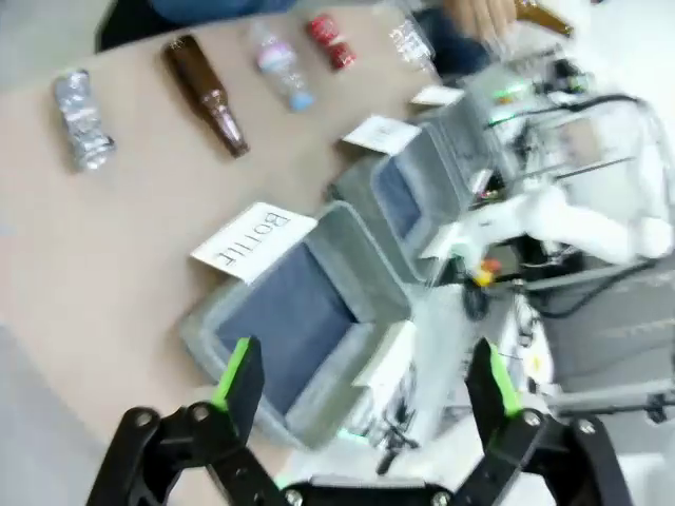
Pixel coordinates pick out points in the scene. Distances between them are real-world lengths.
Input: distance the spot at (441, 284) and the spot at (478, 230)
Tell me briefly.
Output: Roughly 20.3 cm.
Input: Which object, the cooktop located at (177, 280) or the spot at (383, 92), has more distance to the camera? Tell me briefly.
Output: I don't see the cooktop anywhere in the frame.
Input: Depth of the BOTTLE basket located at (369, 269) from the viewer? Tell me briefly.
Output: Roughly 57.4 cm.
